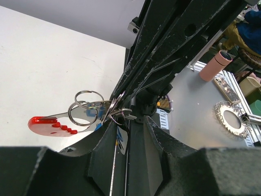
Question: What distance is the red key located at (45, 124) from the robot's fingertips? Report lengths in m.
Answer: 0.077 m, roughly.

